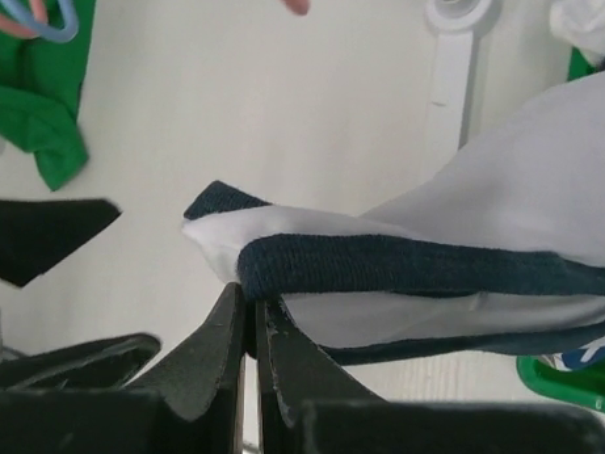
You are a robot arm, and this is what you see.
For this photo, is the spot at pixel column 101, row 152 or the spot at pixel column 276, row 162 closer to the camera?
the spot at pixel column 276, row 162
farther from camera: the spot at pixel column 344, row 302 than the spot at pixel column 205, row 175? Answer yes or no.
no
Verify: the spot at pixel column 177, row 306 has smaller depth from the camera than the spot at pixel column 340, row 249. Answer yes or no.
no
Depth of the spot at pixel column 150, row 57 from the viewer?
60 cm
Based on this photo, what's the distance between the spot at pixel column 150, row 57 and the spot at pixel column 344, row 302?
54 cm
